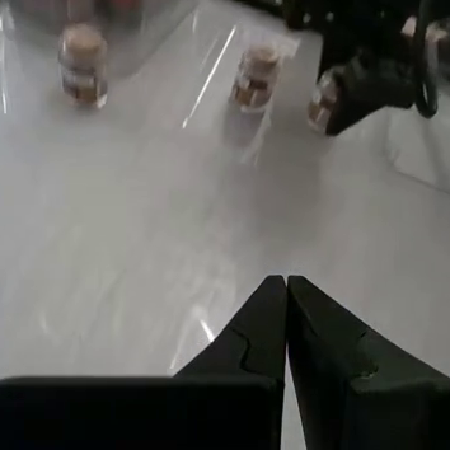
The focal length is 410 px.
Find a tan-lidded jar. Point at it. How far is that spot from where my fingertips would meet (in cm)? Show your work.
Where the fingertips would meet: at (288, 296), depth: about 11.0 cm
Tan-lidded jar: at (83, 48), depth: about 33.5 cm
Forward = object depth - fingertip depth = 33.5 - 11.0 = 22.5 cm
Right of the fingertips: about -14.7 cm
Down from the fingertips: about -16.3 cm
Distance = sqrt(forward^2 + right^2 + down^2) = sqrt(22.5^2 + (-14.7)^2 + (-16.3)^2) = 31.4 cm
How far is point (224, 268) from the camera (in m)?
0.313
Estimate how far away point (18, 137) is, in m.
0.333
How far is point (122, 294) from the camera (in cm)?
27.9
